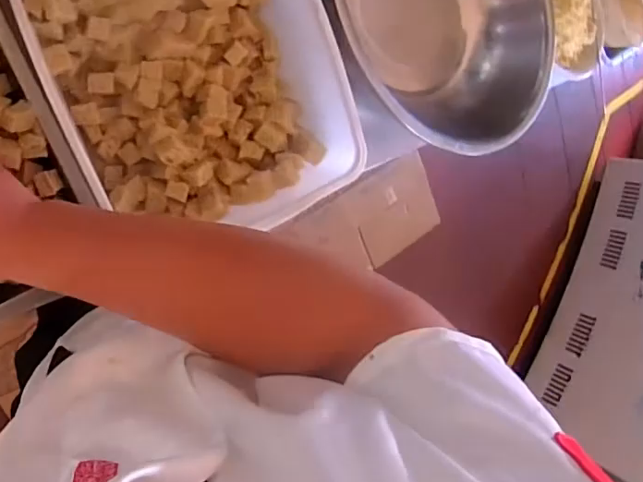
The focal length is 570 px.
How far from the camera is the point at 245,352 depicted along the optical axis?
1.122ft

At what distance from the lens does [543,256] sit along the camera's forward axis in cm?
240.7

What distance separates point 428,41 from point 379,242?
101.6 cm

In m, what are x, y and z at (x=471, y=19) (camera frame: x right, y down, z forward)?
(0.251, -0.331, 0.819)

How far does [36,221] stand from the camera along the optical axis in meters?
0.335

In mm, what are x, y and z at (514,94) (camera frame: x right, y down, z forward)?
(286, -199, 760)

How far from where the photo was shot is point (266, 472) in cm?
24.7

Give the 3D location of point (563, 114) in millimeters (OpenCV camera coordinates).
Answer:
(1134, -543, 2376)

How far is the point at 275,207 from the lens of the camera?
552 mm

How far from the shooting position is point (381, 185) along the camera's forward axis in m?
1.777

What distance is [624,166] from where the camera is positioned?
236.3cm

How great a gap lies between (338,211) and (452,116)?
3.361ft

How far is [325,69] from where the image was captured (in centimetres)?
55.0

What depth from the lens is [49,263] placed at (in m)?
0.341
